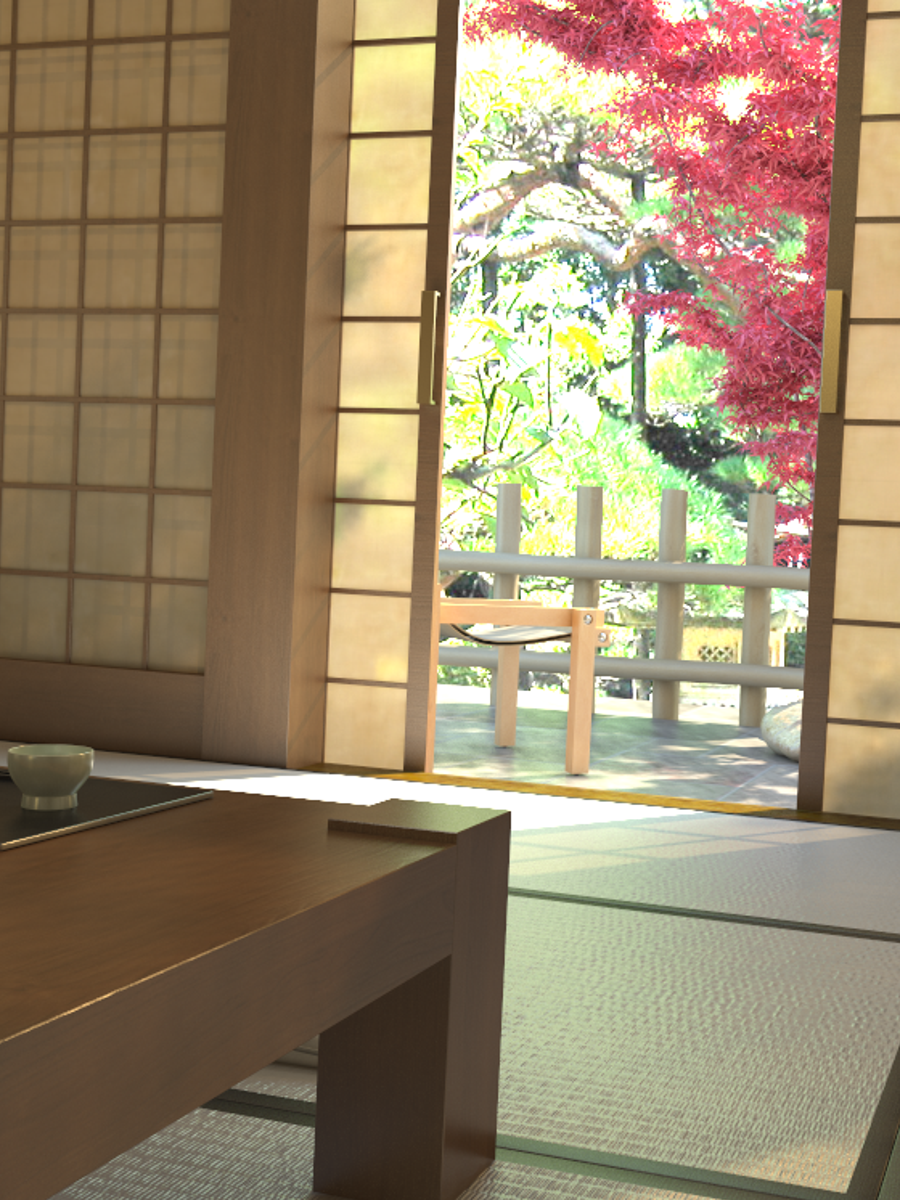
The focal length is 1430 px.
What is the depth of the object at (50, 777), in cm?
131.6
